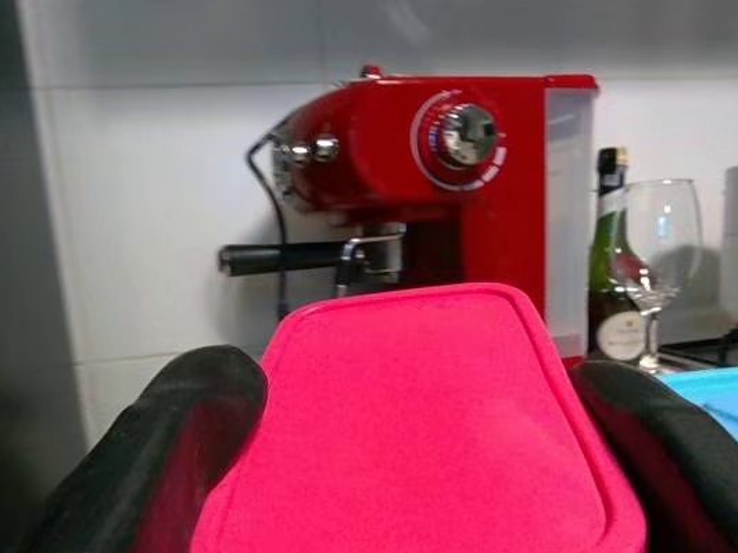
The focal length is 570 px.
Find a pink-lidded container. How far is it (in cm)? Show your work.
Pixel: (426, 505)
Endpoints: (225, 477), (621, 473)
Span in pixels = √((621 - 225)² + (477 - 473)²) = 396 px
True span ≈ 5.5 cm
Distance from the camera = focal length × true span / span in pixels = 570 × 5.5 / 396 = 7.9 cm
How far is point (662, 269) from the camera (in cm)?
54.5
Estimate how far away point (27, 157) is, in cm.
49.4
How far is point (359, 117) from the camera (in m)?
0.401
